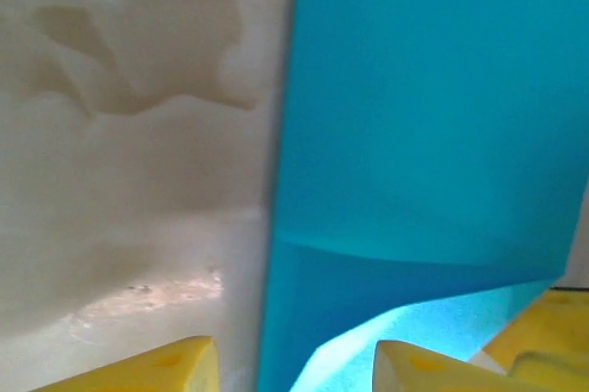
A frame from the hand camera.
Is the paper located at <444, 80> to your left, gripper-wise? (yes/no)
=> No
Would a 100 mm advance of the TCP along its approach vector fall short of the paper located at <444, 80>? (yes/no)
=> No
